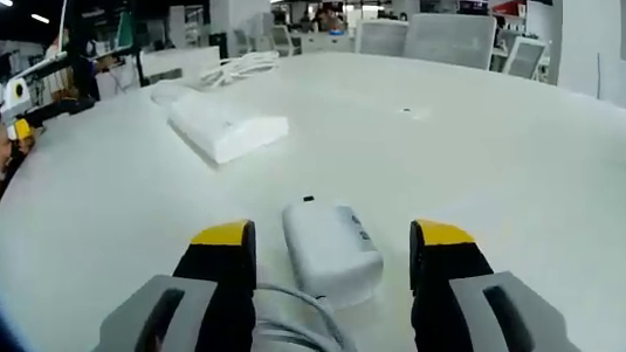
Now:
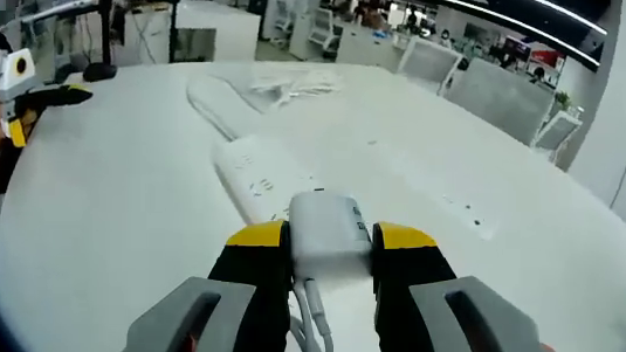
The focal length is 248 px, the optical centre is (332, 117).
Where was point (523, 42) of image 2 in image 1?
[479, 0]
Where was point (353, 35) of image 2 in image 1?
[311, 41]
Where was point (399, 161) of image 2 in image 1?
[328, 92]
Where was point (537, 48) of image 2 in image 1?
[496, 3]
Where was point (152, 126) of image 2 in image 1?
[124, 118]
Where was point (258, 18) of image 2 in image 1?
[217, 48]
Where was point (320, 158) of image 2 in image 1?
[253, 102]
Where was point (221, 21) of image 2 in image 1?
[184, 59]
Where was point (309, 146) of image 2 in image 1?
[245, 98]
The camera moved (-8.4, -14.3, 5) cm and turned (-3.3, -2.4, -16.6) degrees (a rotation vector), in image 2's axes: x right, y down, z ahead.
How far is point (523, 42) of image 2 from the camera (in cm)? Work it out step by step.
In image 1: (479, 0)
Lens distortion: too large to triangulate
Depth ≈ 365.0 cm
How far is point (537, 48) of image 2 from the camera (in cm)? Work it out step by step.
In image 1: (496, 3)
Lens distortion: too large to triangulate
Depth ≈ 344.1 cm
